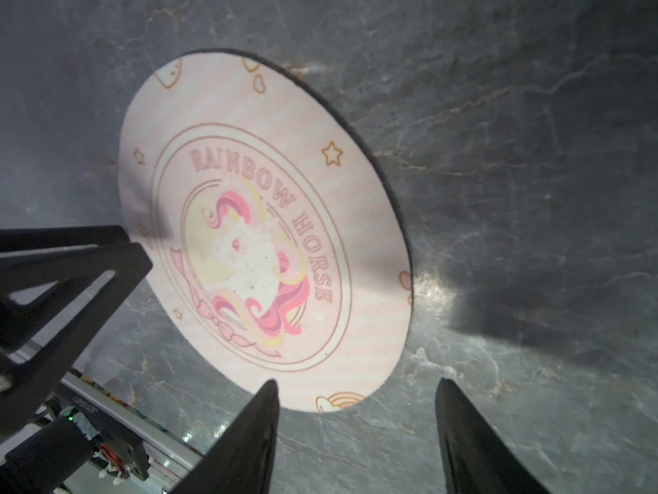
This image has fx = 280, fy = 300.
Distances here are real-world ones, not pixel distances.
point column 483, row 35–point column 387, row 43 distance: 0.027 m
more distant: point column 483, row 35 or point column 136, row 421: point column 136, row 421
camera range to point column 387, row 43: 0.082 m
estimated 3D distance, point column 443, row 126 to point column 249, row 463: 0.106 m
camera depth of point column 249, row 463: 0.079 m
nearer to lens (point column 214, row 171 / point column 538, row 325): point column 538, row 325
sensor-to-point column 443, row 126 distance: 0.082 m
